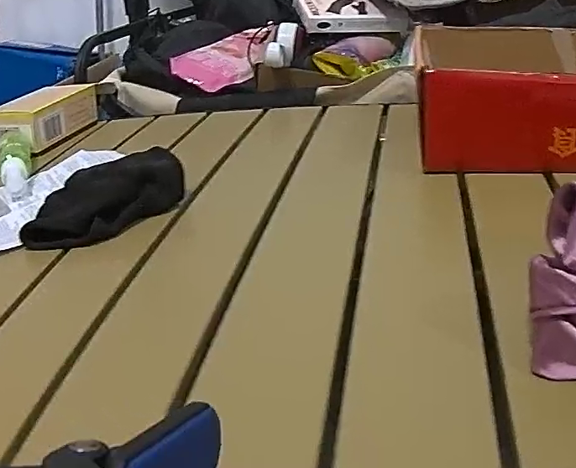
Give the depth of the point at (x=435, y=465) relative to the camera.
187 millimeters.
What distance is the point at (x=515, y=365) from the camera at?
226 millimeters.
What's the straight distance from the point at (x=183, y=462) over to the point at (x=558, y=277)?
150 millimeters.
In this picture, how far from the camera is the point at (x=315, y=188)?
417 millimeters.
